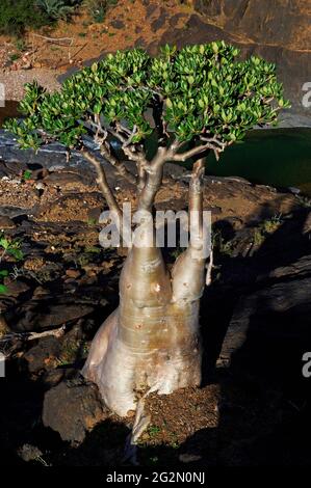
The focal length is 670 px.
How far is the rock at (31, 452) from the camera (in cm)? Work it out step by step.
Edge pixels: (17, 453), (42, 453)
Actual span ≈ 31.7 cm
Span in pixels = 42 - 17 = 25 px
Depth = focal length * actual span / span in pixels = 670 * 31.7 / 25 = 849.6 cm
